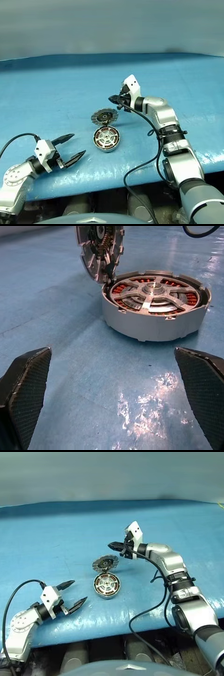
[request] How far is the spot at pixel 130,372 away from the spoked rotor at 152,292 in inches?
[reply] 3.0 in.
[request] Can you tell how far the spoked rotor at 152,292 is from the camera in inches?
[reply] 6.5 in.
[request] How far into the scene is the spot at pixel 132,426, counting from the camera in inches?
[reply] 4.1 in.
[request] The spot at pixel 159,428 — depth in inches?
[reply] 4.1 in.
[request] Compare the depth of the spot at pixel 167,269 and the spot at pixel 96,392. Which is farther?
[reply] The spot at pixel 167,269.
